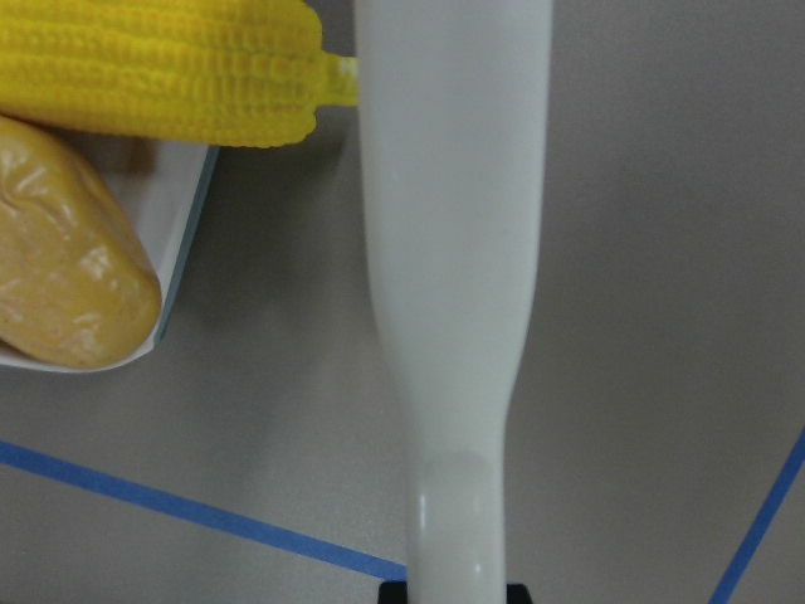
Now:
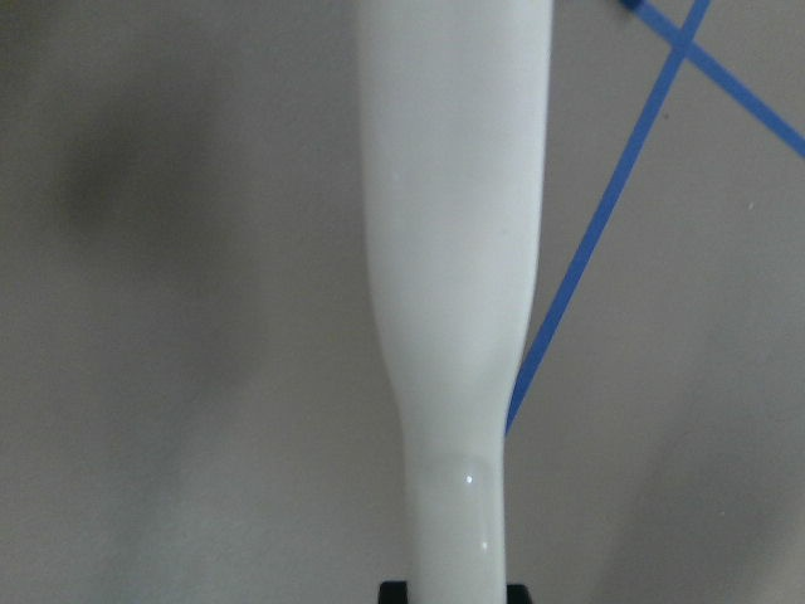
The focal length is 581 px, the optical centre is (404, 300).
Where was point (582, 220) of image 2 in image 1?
out of view
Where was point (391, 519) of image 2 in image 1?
[719, 492]
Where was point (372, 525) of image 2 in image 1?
[700, 497]
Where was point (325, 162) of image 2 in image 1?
[672, 133]
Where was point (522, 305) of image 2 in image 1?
moved
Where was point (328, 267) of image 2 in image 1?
[670, 237]
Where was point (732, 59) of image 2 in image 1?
out of view
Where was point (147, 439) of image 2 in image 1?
hidden
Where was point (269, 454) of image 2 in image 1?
[607, 421]
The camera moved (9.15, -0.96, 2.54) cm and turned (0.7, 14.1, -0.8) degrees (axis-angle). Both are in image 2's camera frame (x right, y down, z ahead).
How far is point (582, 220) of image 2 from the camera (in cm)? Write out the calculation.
Same point in image 1: out of view, so can't triangulate
Estimated depth ≈ 31.8 cm
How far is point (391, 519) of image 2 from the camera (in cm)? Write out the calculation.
Same point in image 1: (719, 492)
Lens distortion: small
Without the rotation = (719, 492) rotated by (-0.7, -14.1, 0.8) degrees = (551, 485)
Shift in x = 551 − 391 = 160 px
Pixels from centre = 551 − 404 = 147 px
Depth = (focal length × move right − pixels from centre × move ahead) / shift = (581 × 9.15 − 147 × 2.54) / 160 = (5316.15 − 373.38) / 160 = 4942.77 / 160 = 30.9 cm
